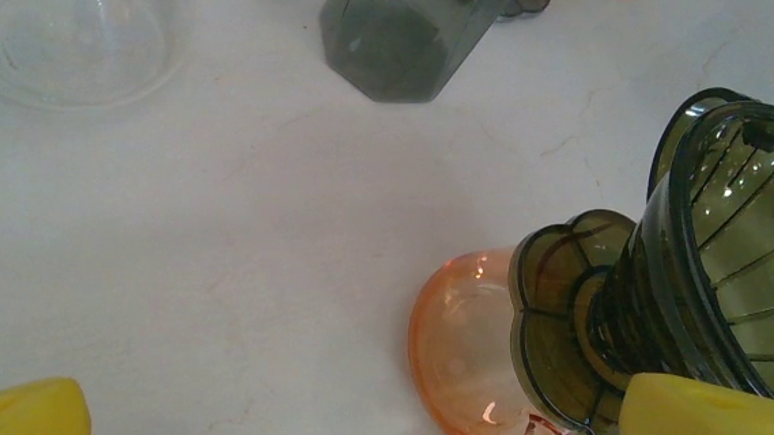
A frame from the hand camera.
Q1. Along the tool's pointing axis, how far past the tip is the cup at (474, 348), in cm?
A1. 12.2

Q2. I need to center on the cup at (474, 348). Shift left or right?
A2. right

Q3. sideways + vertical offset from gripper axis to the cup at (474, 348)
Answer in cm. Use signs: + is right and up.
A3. 5.6, -9.3

